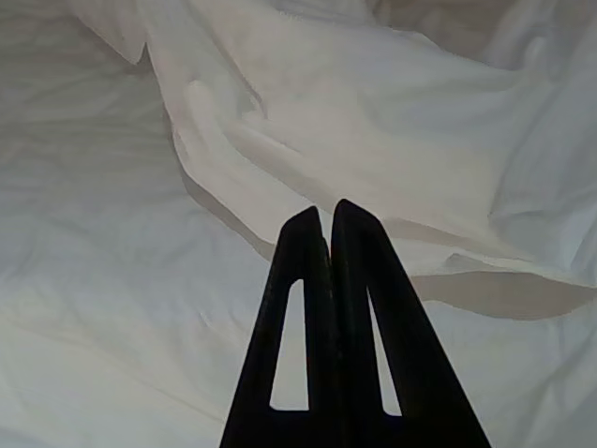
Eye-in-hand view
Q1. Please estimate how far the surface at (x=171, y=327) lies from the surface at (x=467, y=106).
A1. 26.4 cm.

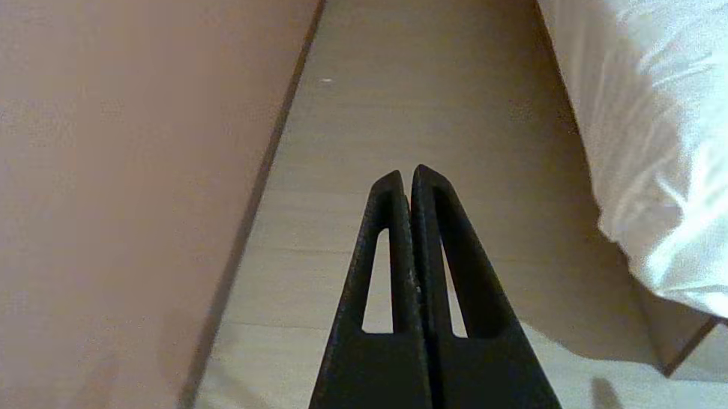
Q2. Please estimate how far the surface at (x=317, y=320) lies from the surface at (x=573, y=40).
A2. 74.5 cm.

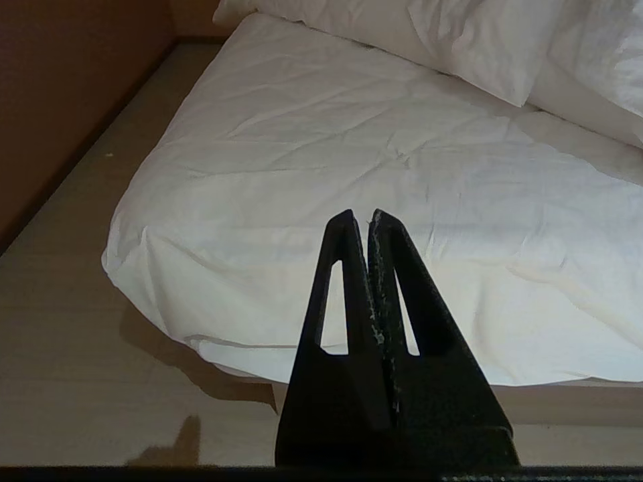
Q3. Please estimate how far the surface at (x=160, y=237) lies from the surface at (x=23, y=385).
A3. 69.8 cm.

